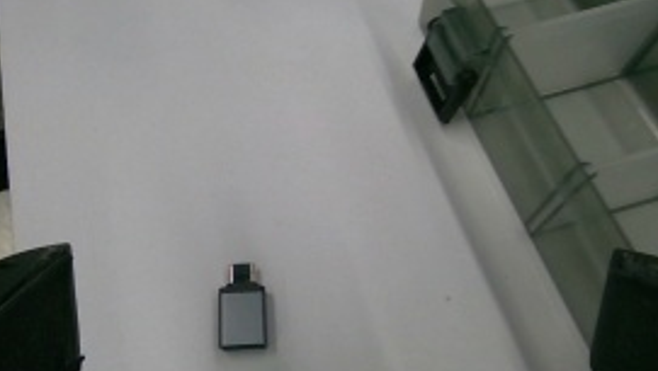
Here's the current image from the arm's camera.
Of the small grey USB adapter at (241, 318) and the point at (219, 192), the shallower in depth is the small grey USB adapter at (241, 318).
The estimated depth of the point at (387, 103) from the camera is twenty centimetres.
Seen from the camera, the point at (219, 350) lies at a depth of sixteen centimetres.
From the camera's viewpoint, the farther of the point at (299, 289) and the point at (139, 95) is the point at (139, 95).
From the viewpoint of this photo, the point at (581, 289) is sixteen centimetres away.
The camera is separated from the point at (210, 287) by seventeen centimetres.
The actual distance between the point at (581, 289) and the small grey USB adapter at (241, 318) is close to ten centimetres.
